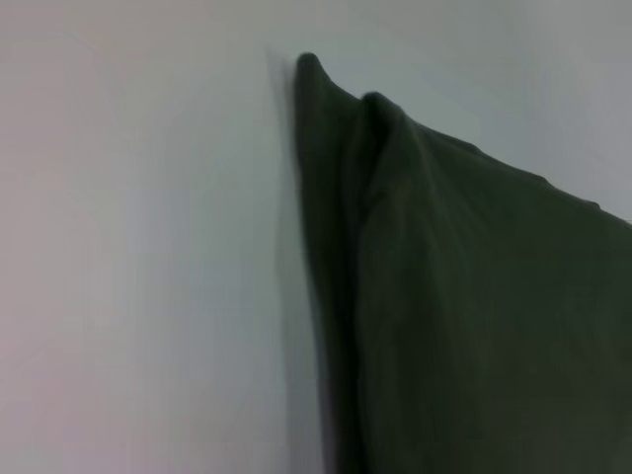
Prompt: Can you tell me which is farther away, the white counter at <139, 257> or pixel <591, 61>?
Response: Pixel <591, 61>.

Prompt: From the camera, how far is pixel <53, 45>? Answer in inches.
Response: Roughly 8.4 inches.

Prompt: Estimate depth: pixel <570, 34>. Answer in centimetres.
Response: Roughly 60.3 centimetres.

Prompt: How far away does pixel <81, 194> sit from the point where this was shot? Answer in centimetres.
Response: Roughly 19.2 centimetres.

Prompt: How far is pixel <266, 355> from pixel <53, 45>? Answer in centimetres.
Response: Roughly 13.1 centimetres.

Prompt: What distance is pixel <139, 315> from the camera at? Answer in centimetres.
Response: Roughly 18.5 centimetres.

